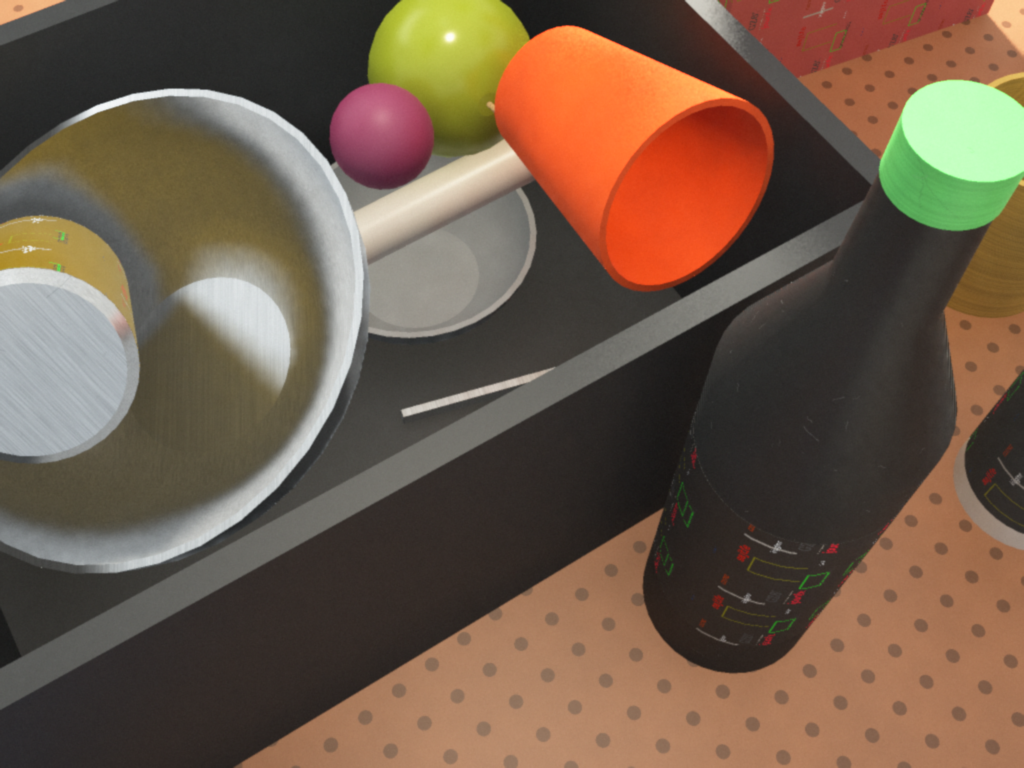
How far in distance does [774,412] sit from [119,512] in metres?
0.267

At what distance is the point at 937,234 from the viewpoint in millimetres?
259

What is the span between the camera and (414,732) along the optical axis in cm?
47.6

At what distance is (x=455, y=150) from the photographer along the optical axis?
1.613 ft

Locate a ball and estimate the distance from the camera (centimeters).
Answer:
[381, 136], 44.0 centimeters

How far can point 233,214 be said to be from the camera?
1.570 ft

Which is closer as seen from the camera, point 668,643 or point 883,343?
point 883,343

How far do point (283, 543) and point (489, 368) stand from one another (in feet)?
0.787

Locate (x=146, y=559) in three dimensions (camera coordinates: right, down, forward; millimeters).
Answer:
(-127, 61, 388)

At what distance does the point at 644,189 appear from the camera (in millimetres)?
471

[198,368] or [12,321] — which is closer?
[12,321]

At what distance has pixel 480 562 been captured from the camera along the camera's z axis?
1.451 ft

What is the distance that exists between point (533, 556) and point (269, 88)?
25.5cm

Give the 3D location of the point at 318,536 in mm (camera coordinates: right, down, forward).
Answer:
(-59, 46, 340)

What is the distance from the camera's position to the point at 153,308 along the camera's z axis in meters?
0.488

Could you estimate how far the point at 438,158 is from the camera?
588 millimetres

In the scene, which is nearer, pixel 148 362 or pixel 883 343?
pixel 883 343

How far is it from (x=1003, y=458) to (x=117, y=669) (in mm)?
371
